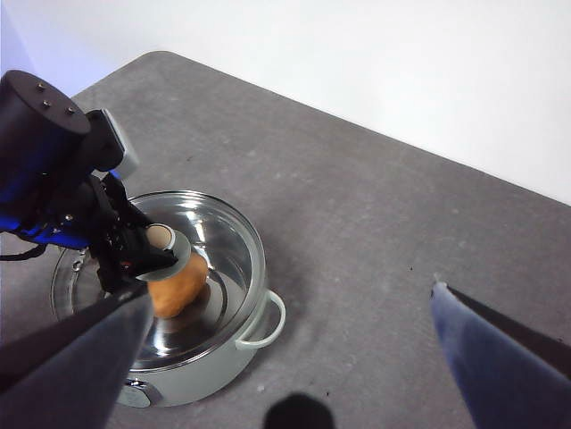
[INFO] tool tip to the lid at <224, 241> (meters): 0.414
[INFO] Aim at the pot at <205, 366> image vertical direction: down
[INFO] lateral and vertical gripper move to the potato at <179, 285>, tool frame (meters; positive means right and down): (-0.139, 0.192)
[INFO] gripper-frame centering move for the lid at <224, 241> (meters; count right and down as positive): (-0.090, 0.158)
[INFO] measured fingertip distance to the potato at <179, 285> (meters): 0.396
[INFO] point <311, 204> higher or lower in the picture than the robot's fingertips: higher
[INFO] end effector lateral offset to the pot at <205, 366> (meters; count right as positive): -0.092
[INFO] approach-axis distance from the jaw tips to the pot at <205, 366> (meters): 0.226
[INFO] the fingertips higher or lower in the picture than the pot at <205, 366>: higher
